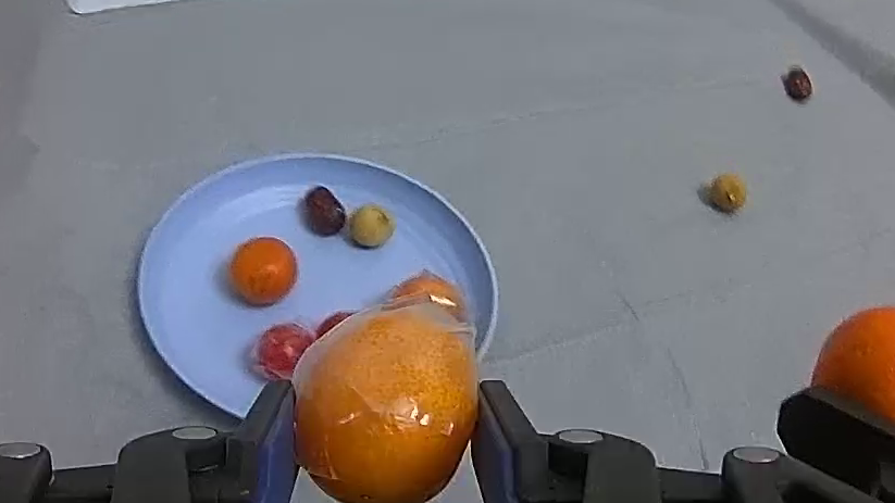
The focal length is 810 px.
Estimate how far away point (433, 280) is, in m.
0.438
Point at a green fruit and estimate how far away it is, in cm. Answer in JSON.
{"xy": [723, 191], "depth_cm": 54.6}
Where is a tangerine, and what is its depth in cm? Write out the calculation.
Pixel: (261, 271)
Edge pixels: (227, 272), (297, 272)
Size in pixels = 297 − 227 = 70 px
True size ≈ 3.8 cm
Distance = focal length × true size ÷ size in pixels = 810 × 3.8 ÷ 70 = 44.0 cm
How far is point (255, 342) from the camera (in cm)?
42.9
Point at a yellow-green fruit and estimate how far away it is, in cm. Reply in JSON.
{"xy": [370, 227], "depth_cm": 48.1}
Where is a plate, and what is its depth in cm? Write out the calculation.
Pixel: (196, 283)
Edge pixels: (139, 315), (472, 228)
Size in pixels = √((472 − 139)² + (315 − 228)²) = 344 px
True size ≈ 20.0 cm
Distance = focal length × true size ÷ size in pixels = 810 × 20.0 ÷ 344 = 47.1 cm
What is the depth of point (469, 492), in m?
0.388
